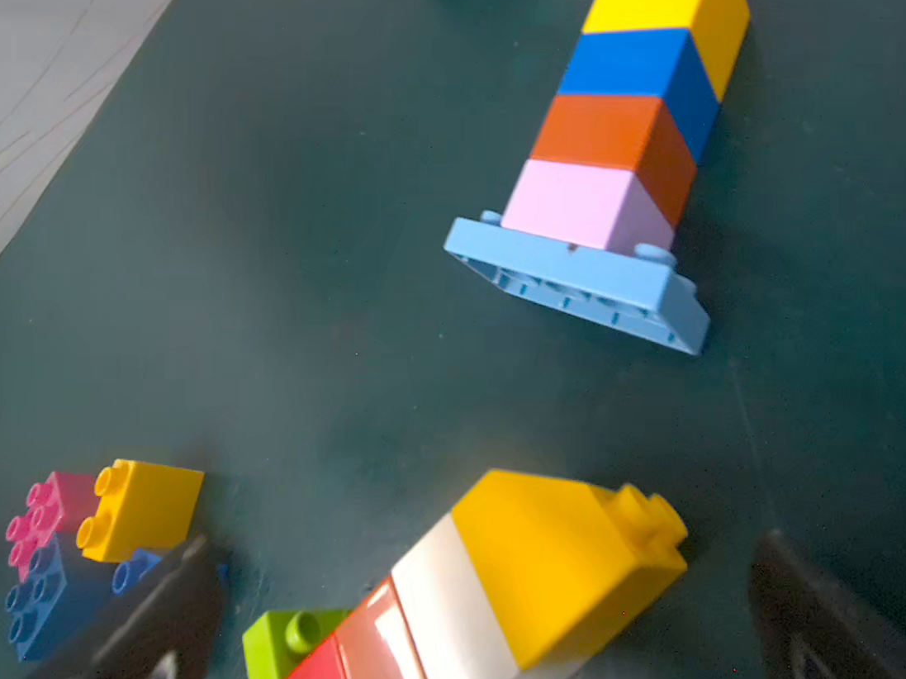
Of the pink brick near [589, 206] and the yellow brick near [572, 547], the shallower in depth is the yellow brick.
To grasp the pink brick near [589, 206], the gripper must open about 0.019 metres.
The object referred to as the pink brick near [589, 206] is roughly 0.040 metres long.
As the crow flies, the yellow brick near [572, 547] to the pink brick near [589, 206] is 0.071 metres.
